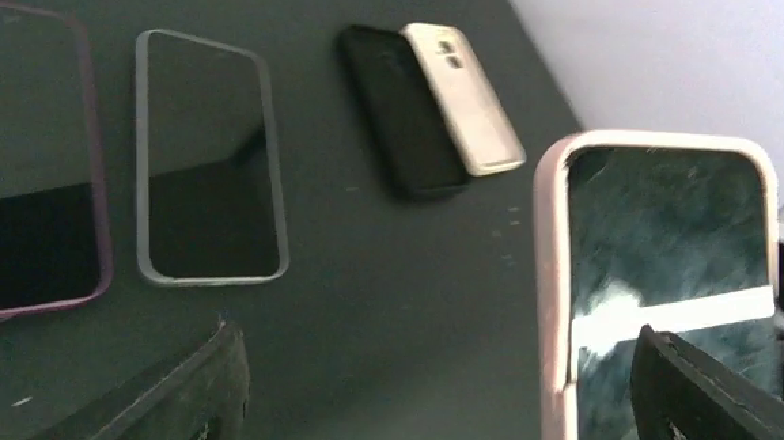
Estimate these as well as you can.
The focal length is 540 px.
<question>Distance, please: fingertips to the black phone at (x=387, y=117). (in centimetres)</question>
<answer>31.7</answer>
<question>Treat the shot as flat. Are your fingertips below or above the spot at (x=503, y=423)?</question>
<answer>above</answer>
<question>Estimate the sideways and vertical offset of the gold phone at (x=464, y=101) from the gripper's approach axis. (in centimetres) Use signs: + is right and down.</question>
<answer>[1.8, 7.7]</answer>
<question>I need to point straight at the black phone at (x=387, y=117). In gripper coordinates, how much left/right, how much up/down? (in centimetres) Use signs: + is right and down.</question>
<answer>[-4.2, 6.3]</answer>
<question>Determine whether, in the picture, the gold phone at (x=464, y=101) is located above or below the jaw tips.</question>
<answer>above</answer>
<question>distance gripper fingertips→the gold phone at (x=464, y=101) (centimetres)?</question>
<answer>40.0</answer>
